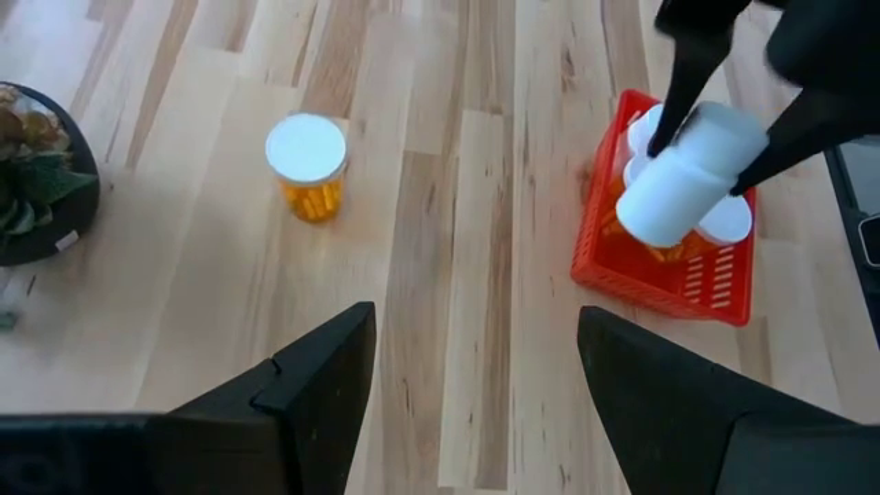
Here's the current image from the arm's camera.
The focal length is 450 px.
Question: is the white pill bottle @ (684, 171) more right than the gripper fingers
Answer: Yes

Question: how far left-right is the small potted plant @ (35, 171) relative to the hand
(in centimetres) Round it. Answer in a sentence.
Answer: Relative to the jaws, the side-to-side position of the small potted plant @ (35, 171) is 21 centimetres to the left.

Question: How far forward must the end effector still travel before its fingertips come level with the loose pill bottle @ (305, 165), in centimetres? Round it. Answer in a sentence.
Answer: For the fingertips to be even with the loose pill bottle @ (305, 165), the arm must advance 16 centimetres.

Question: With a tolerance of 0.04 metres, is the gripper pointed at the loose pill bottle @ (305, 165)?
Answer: No

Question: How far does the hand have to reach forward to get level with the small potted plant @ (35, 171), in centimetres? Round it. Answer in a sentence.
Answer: Counting only the direction the gripper points, the small potted plant @ (35, 171) is ahead of the jaw tips by 12 centimetres.

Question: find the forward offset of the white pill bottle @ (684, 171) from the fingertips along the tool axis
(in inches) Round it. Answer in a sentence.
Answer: The forward offset of the white pill bottle @ (684, 171) from the gripper's fingertips along the tool axis is 5 inches.

